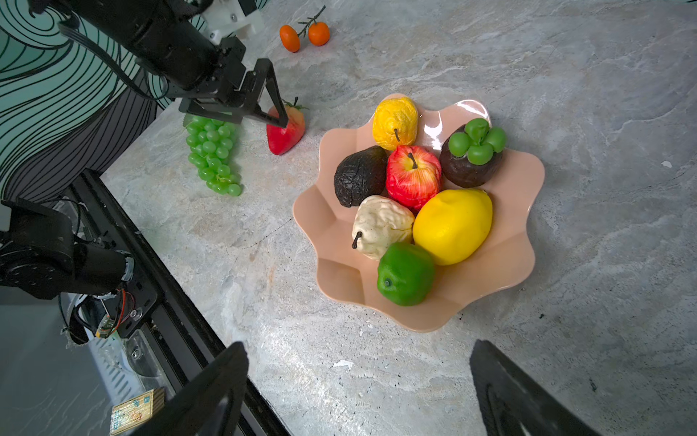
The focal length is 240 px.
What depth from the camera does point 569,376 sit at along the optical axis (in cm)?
22.1

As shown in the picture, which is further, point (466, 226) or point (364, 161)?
point (364, 161)

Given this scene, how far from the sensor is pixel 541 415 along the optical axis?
2.41 inches

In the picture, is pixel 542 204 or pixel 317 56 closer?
pixel 542 204

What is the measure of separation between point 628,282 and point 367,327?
26.0cm

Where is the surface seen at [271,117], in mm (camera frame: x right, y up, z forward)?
(-109, 113, 307)

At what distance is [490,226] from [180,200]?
18.77 inches

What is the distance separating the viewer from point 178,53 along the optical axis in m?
0.233

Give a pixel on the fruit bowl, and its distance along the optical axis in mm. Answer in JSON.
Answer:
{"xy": [334, 271], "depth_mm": 259}

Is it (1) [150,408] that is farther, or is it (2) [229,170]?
(2) [229,170]

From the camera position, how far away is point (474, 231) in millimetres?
225

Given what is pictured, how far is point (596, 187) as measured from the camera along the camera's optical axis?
274 millimetres

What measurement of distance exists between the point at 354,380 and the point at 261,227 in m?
0.227

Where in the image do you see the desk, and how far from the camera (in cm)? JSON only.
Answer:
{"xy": [565, 56], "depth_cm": 34.6}

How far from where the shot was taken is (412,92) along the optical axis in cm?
38.9

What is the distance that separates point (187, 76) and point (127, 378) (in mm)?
363

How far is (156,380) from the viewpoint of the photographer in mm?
310

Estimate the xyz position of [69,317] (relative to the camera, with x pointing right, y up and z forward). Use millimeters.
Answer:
(-450, -150, 381)

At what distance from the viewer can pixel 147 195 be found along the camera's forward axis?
452 millimetres
